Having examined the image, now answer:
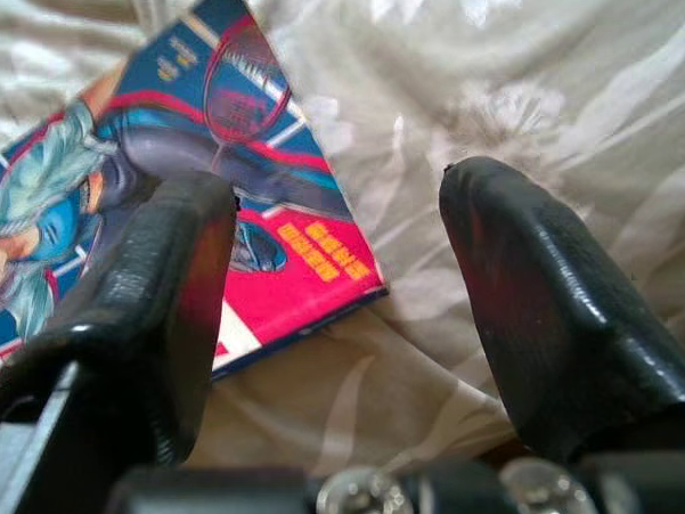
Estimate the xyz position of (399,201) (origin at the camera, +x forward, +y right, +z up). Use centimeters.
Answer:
(17.7, 2.2, 2.2)

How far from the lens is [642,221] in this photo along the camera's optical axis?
0.159 meters

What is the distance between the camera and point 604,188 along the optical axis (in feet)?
0.531

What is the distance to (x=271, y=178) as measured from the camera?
17.7cm

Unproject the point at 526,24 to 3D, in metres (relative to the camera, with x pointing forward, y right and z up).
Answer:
(0.184, 0.075, 0.095)

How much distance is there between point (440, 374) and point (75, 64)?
0.243 m

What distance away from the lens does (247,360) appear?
16.6 cm

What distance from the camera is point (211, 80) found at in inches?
7.59

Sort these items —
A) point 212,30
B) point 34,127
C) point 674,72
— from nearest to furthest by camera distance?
point 674,72 < point 212,30 < point 34,127

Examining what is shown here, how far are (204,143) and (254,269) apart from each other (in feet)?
0.200

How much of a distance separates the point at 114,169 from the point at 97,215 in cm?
2.2

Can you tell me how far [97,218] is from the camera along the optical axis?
0.643ft

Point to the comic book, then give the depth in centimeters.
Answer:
[186, 146], 19.1 centimeters

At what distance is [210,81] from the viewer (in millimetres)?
193

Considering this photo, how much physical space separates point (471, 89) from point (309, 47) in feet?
0.253

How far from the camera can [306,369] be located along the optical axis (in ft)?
0.561

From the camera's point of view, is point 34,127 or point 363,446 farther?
point 34,127
